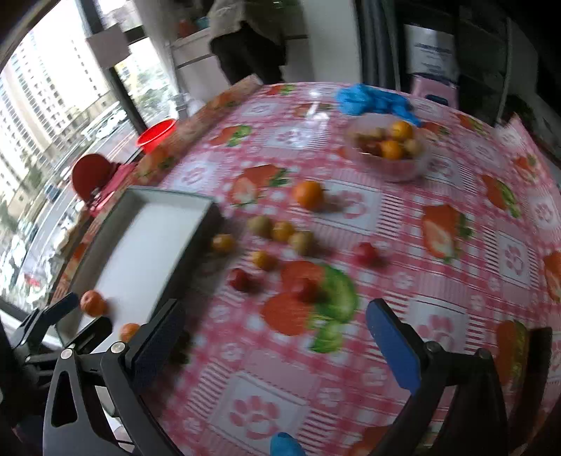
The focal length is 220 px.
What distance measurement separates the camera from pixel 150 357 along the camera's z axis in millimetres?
66

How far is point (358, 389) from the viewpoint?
13.7cm

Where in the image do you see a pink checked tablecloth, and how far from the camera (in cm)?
(456,196), 20.8 cm

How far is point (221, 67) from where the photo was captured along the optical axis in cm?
89.9

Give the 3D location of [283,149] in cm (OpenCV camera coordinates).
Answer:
(1.4, -14.4, 32.0)

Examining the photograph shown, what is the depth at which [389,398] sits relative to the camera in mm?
125

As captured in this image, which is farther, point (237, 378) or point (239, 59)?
point (239, 59)

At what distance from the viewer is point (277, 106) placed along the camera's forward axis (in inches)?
16.74

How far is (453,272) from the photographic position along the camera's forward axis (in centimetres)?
16.5

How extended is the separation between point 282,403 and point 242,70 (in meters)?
1.284

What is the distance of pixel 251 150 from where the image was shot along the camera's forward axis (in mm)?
336

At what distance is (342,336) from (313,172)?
207 mm

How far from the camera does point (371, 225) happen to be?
0.217 metres

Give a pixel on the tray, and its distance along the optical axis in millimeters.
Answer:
(116,225), 298 millimeters

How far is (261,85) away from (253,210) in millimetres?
512

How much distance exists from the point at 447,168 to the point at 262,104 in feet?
1.381

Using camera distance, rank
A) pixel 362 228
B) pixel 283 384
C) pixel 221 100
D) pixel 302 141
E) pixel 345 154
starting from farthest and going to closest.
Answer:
pixel 221 100 → pixel 302 141 → pixel 345 154 → pixel 362 228 → pixel 283 384

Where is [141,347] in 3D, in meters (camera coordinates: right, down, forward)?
(-0.052, 0.041, 0.064)

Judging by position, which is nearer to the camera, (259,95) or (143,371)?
(143,371)
